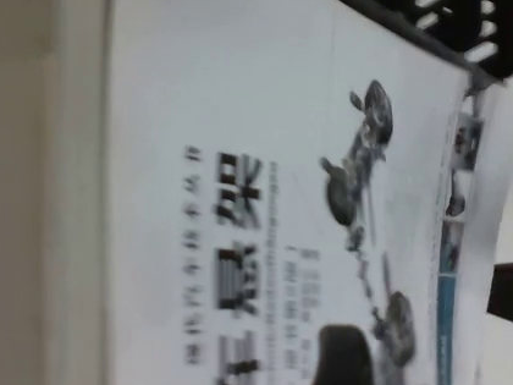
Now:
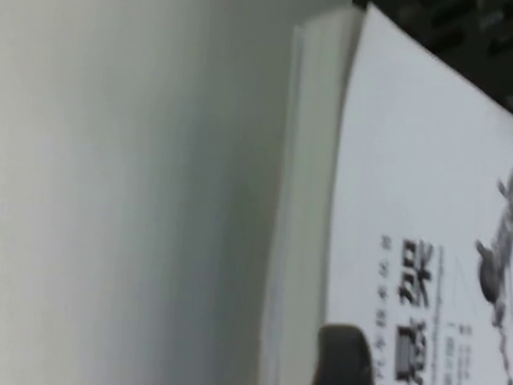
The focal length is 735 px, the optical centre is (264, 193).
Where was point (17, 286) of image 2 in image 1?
out of view
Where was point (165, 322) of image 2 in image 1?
out of view
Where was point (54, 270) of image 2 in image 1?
out of view
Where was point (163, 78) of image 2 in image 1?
out of view
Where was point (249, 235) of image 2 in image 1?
out of view
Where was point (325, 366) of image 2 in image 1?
on the gripper
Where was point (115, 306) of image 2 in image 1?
out of view
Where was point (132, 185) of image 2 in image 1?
out of view
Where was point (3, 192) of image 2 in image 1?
out of view
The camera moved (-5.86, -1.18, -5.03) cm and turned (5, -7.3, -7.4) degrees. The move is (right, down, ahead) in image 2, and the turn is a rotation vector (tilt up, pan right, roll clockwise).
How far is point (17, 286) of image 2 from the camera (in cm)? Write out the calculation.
Same point in image 1: out of view, so can't triangulate
Depth ≈ 22.7 cm
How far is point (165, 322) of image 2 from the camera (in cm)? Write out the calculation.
Same point in image 1: out of view, so can't triangulate
Depth ≈ 27.3 cm
